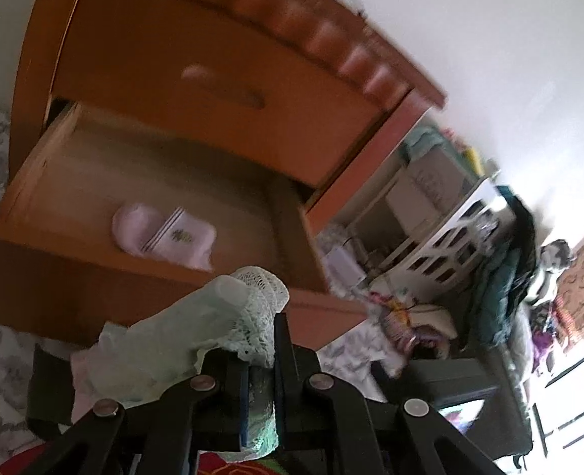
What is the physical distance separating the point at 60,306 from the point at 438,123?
3.237 ft

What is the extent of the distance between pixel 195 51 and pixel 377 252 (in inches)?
36.84

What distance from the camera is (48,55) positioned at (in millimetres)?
196

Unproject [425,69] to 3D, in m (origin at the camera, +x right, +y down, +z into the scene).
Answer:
(0.373, -0.449, 0.696)

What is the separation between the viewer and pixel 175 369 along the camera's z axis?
0.109 meters

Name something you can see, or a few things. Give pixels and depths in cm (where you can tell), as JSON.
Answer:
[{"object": "wooden nightstand", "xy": [176, 47], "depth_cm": 24.8}, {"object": "pale green sock", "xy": [201, 329]}]

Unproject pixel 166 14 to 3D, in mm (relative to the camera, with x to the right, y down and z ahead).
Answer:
(-111, -213, 220)

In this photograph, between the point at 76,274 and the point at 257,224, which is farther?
the point at 257,224

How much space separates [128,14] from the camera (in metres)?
0.205

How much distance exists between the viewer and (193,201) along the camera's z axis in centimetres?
41.6

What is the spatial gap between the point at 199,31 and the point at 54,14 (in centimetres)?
15.1

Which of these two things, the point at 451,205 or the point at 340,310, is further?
the point at 451,205

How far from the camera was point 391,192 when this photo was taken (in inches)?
37.32

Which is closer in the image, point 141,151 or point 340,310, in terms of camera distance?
point 340,310

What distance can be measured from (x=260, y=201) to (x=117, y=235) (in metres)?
0.266

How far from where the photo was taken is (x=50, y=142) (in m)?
0.250

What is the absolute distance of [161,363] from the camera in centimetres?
11.0

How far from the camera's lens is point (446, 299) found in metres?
1.007
